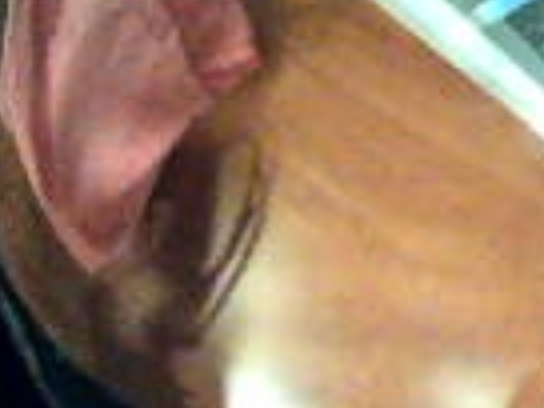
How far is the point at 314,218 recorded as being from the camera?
0.37 meters

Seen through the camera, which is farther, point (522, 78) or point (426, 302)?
point (522, 78)

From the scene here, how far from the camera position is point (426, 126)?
0.38 metres

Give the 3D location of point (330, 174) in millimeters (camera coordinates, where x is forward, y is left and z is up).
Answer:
(372, -66, 34)

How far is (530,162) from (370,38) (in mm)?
354

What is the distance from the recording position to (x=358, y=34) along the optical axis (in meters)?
0.37

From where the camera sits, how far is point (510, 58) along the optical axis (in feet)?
2.13

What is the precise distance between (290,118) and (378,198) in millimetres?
142

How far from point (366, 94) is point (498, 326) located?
1.336ft

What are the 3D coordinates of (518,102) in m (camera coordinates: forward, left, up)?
(0.656, -0.689, 0.285)

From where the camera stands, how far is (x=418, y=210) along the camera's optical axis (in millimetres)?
379

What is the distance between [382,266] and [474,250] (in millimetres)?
145

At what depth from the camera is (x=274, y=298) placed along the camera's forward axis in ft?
1.22

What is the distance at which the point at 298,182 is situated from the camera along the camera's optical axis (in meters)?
0.37

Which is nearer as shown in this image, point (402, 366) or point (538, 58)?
point (402, 366)

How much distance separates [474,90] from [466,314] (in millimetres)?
353

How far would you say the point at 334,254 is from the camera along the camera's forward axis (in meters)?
0.38

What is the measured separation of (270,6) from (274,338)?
0.38 meters

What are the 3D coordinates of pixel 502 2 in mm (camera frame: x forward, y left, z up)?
(502, -515, 519)

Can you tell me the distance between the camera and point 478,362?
0.39 meters
